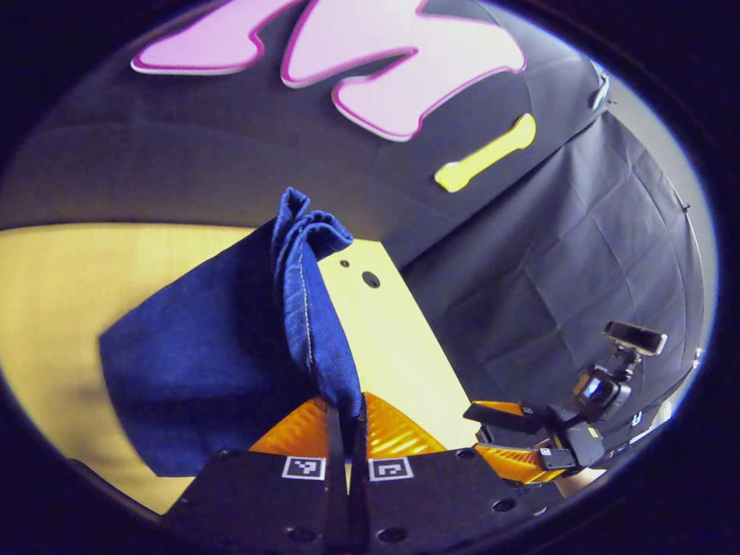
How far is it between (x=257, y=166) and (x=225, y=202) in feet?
0.273

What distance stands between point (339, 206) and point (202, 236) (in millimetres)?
259

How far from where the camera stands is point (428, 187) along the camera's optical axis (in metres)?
0.462

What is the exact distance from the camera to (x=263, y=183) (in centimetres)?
29.3

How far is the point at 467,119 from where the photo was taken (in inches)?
11.20

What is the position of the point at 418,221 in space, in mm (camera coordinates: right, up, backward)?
(126, 164, -616)

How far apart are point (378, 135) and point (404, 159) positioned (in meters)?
0.084

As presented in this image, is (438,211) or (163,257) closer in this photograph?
(163,257)

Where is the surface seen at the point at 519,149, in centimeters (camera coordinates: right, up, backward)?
(34.4, 32.3, -40.5)

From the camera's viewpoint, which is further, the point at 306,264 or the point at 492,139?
the point at 492,139

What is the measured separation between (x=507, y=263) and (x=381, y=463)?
33.60 inches

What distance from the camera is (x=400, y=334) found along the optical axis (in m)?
0.540

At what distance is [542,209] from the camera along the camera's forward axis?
0.639m

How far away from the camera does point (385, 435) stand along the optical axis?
0.262 ft

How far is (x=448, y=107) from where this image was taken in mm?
253

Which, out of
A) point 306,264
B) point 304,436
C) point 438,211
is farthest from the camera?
point 438,211

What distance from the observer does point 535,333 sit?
717 mm

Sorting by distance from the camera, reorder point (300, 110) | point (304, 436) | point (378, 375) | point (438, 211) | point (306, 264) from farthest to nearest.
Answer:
point (438, 211) > point (378, 375) > point (300, 110) > point (306, 264) > point (304, 436)

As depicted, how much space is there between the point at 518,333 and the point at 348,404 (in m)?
0.865

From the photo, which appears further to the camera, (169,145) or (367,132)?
(367,132)

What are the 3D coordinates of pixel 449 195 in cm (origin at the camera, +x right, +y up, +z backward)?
(18.8, 21.5, -52.3)

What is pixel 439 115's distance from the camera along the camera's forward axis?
0.266 metres

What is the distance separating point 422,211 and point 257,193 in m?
0.386
